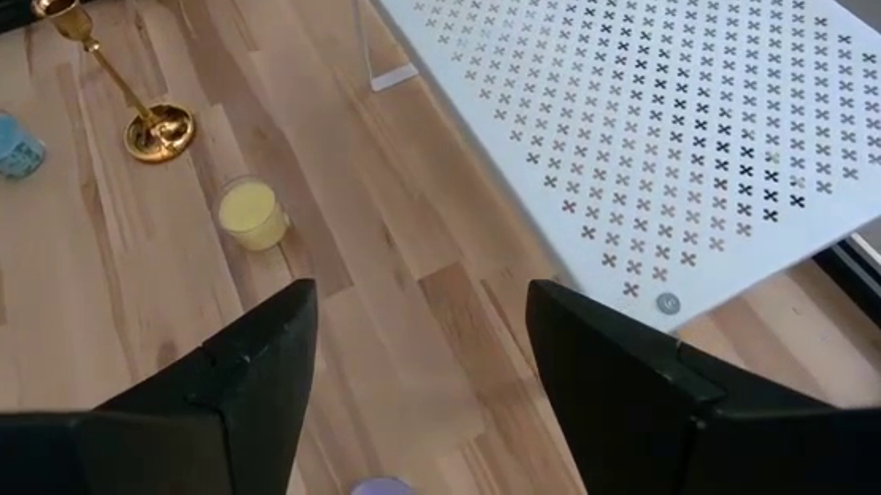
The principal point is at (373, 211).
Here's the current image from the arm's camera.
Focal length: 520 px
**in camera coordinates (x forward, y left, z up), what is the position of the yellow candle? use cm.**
(39.8, 10.0, -0.2)

